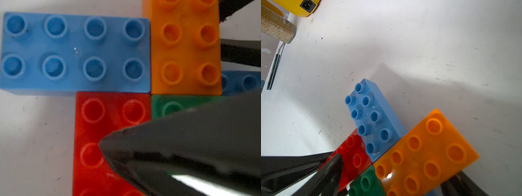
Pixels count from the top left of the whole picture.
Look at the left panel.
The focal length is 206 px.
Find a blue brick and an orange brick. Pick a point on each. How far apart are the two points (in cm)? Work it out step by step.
Blue brick: pixel (74, 53), depth ≈ 8.6 cm
Orange brick: pixel (185, 21), depth ≈ 9.0 cm
Difference across the image ≈ 5.0 cm
Depth difference = 9.0 - 8.6 = 0.4 cm
Distance = sqrt(difference across the image^2 + depth difference^2) = sqrt(5.0^2 + 0.4^2) = 5.0 cm
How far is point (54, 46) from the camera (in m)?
0.086
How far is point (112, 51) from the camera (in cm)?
8.7
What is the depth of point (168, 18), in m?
0.090
